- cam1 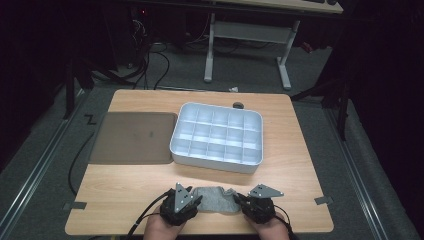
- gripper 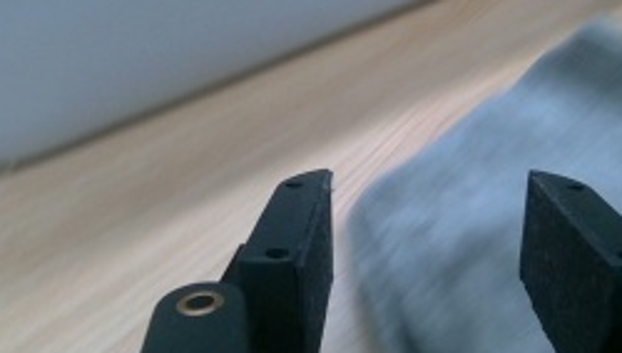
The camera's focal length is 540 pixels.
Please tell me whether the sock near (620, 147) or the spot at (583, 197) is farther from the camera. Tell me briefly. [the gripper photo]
the sock near (620, 147)

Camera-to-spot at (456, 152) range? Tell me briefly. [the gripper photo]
15.6 centimetres or so.

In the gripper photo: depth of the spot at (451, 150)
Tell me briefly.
Approximately 15.7 centimetres.

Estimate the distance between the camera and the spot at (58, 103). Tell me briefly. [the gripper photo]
Depth: 17.2 centimetres.

